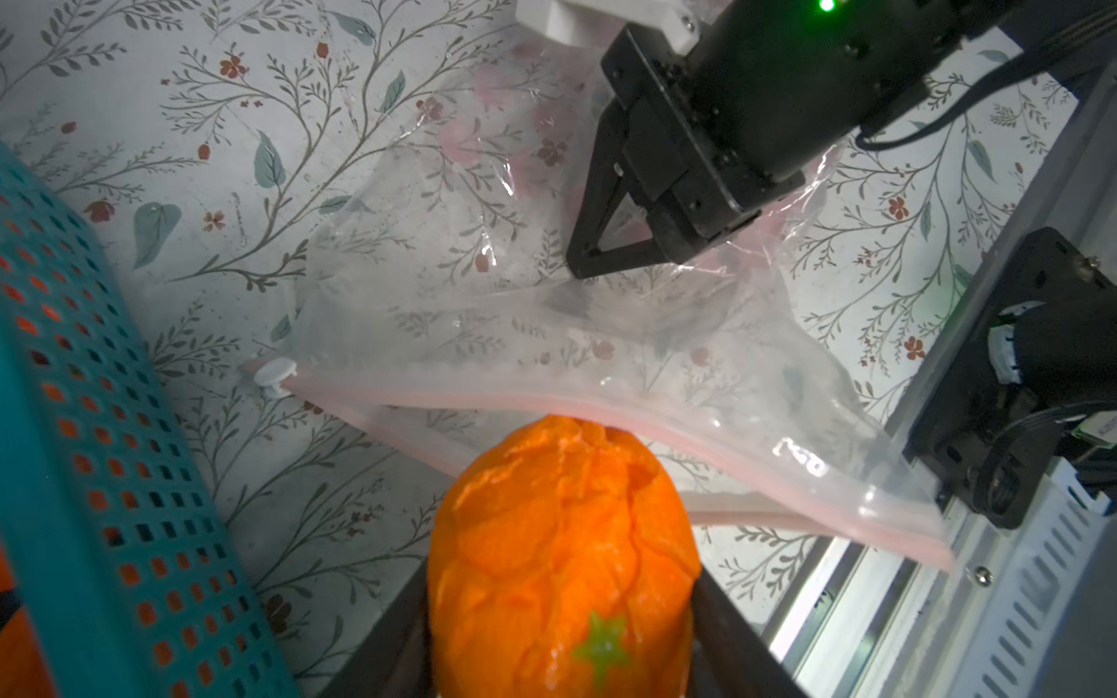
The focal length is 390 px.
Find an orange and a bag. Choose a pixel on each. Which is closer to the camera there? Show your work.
Orange: pixel (564, 570), depth ≈ 6.9 cm
Bag: pixel (451, 338), depth ≈ 20.3 cm
Compare the depths: 6.9 < 20.3
Closer: orange
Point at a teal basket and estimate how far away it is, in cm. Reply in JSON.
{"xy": [157, 599], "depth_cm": 11.4}
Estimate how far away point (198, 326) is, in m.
0.186
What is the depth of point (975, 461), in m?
0.224
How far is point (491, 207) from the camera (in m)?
0.222
